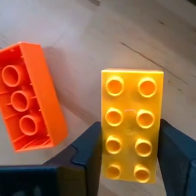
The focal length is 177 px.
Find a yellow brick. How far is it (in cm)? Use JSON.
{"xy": [131, 124], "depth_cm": 9.0}
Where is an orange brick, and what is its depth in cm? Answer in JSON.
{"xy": [24, 95], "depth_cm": 10.1}
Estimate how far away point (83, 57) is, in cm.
11.2
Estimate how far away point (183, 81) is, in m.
0.10
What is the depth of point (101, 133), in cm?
9.1
